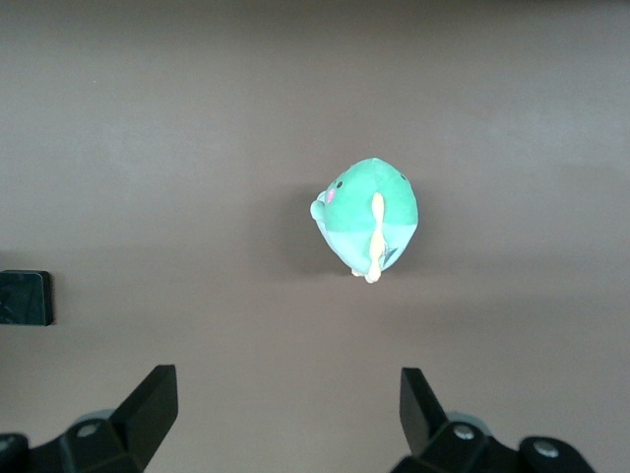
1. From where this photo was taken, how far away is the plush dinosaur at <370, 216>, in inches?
15.2 inches
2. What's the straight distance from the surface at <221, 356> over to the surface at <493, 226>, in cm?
46.0 centimetres
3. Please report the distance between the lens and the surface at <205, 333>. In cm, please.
59.0 centimetres
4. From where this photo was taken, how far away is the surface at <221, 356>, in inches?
23.4 inches
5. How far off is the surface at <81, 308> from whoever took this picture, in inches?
23.1 inches
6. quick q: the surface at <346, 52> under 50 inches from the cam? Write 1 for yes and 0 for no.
1
